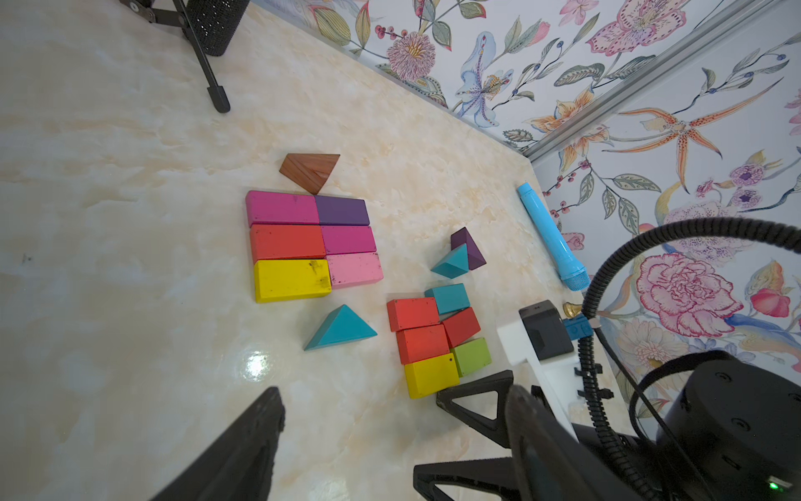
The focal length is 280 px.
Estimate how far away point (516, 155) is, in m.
0.712
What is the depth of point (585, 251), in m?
0.687
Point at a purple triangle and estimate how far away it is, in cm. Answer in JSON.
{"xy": [460, 237], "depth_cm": 39.9}
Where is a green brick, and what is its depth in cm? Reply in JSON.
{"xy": [471, 353], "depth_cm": 33.3}
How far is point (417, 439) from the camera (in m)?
0.267
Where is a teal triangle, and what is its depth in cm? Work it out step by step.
Pixel: (343, 327)
Edge pixels: (334, 310), (341, 343)
Size in the image = √((341 - 334)² + (343 - 310)²) = 34 px
True size ≈ 2.6 cm
Depth = focal length × true size / size in the image = 280 × 2.6 / 34 = 21.4 cm
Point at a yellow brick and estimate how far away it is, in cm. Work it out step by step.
Pixel: (288, 279)
Edge pixels: (255, 281), (329, 276)
Size in the image = √((329 - 255)² + (281 - 276)²) = 74 px
True size ≈ 6.1 cm
Depth = focal length × true size / size in the image = 280 × 6.1 / 74 = 23.1 cm
